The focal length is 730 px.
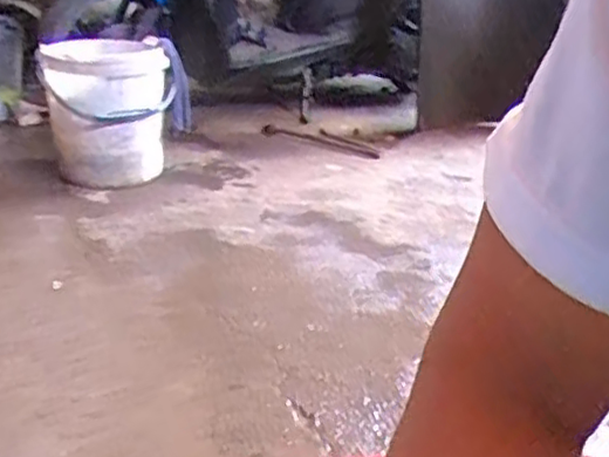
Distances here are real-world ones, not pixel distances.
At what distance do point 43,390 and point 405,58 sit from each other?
206.7cm

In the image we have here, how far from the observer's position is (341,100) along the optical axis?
8.055 ft

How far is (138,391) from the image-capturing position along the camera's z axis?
3.384 feet

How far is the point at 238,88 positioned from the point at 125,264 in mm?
931

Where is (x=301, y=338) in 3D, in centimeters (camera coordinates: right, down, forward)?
(-0.5, 18.0, 119.9)

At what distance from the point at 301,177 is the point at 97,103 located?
537 mm

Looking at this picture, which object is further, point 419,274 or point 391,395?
point 419,274

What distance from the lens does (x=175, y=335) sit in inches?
46.47

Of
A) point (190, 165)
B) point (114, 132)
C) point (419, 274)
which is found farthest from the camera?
point (190, 165)

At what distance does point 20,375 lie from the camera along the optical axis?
1.06 metres

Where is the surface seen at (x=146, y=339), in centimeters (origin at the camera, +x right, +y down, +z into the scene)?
(-25.0, 17.6, 115.6)

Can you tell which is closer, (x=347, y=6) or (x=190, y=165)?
(x=190, y=165)

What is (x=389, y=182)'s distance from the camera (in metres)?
1.84

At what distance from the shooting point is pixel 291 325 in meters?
1.23

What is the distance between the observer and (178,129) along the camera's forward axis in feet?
6.03

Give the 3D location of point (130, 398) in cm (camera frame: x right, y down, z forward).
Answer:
(-24.3, 23.8, 101.5)

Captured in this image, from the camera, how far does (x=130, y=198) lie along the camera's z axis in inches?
65.60

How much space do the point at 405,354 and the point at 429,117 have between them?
1157 mm

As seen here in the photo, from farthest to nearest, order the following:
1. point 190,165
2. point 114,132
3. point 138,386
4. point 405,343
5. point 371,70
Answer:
1. point 371,70
2. point 190,165
3. point 114,132
4. point 405,343
5. point 138,386

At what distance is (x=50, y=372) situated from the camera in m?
1.07

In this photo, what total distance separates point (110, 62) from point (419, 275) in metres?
0.84

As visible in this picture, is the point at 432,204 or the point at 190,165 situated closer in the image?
the point at 432,204

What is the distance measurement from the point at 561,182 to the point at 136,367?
89.7 cm
